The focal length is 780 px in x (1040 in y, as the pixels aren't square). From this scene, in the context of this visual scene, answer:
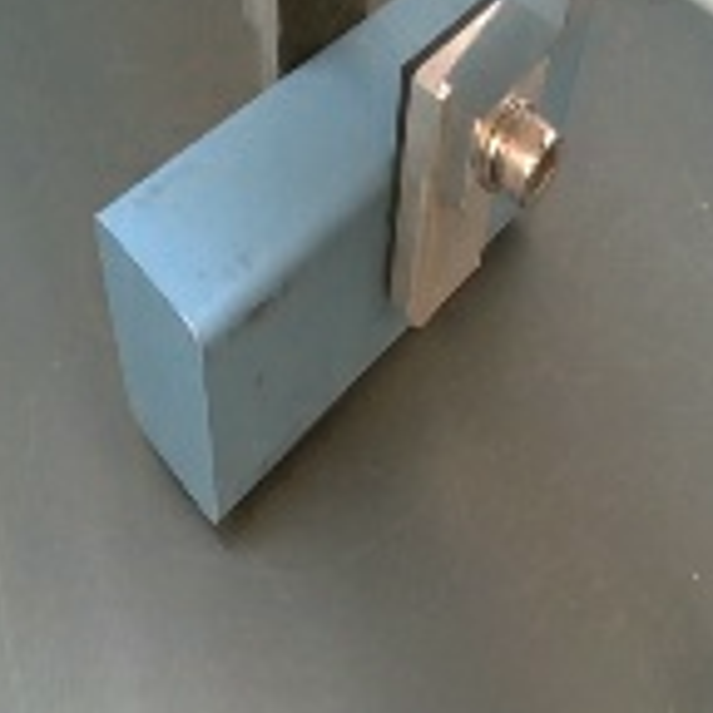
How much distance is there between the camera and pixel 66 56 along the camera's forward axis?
0.210m

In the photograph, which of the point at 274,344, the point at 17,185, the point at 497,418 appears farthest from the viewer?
the point at 17,185

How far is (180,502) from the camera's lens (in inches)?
5.68

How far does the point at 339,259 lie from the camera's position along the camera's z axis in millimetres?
133

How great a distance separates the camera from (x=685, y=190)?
0.196 m

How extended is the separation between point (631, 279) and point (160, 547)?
113mm

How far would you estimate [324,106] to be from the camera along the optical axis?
0.139m

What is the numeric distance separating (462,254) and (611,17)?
0.116 metres

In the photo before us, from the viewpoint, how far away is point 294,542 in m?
0.142

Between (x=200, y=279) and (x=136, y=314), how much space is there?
0.055ft

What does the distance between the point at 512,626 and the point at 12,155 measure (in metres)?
0.145

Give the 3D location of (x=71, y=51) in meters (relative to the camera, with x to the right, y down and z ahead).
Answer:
(-0.079, -0.063, 0.211)

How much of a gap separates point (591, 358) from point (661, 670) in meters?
0.052

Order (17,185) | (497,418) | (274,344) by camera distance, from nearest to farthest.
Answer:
(274,344) → (497,418) → (17,185)

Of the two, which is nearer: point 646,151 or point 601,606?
point 601,606

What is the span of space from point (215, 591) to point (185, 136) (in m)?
0.097

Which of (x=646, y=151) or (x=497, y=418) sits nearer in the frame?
(x=497, y=418)

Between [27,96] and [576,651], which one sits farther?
[27,96]

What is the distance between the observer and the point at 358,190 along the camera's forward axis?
0.429 ft

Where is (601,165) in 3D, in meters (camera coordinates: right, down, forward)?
(0.061, -0.036, 0.198)

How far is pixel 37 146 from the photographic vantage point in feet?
0.628

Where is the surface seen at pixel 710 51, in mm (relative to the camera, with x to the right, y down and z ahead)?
(101, -65, 226)

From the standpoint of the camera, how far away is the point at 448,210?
0.448 feet
